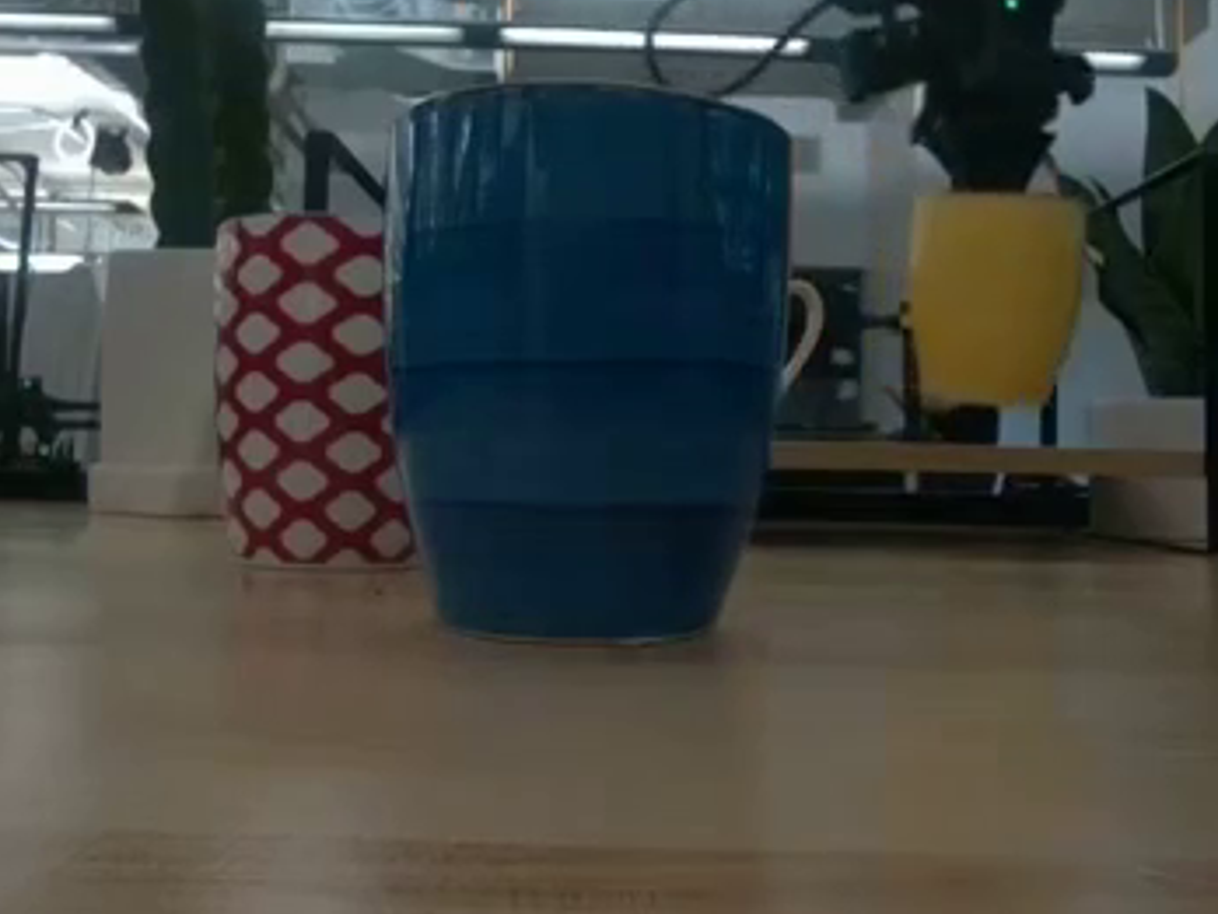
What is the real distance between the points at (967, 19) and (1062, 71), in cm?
8.9
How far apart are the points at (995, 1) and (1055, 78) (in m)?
0.09
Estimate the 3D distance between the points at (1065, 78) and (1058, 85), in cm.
0.5
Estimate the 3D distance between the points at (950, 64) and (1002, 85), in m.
0.07
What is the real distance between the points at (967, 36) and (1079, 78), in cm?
8.9
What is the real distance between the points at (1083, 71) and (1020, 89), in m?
0.03
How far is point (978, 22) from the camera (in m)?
0.60
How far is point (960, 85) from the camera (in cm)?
55.7
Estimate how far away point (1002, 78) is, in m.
0.54
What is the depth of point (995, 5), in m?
0.60
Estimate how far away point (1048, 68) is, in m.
0.53
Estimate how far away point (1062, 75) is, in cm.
53.3
